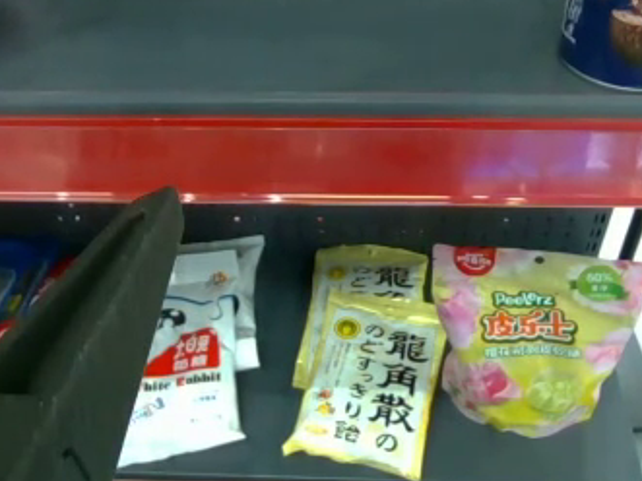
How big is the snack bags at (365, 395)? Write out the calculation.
Actual size ~ 18.2 cm
Endpoints: (352, 462), (386, 299)
Size in pixels = sqrt((386 - 352)**2 + (462 - 299)**2) = 167 px
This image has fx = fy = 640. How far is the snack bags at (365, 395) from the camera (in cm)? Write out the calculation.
Depth = focal length * actual size / size in pixels = 640 * 18.2 / 167 = 69.7 cm
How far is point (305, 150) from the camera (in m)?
0.289
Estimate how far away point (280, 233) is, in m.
0.793
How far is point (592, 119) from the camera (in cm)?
28.5
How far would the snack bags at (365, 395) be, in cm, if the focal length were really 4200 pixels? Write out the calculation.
Depth = focal length * actual size / size in pixels = 4200 * 18.2 / 167 = 457.7 cm
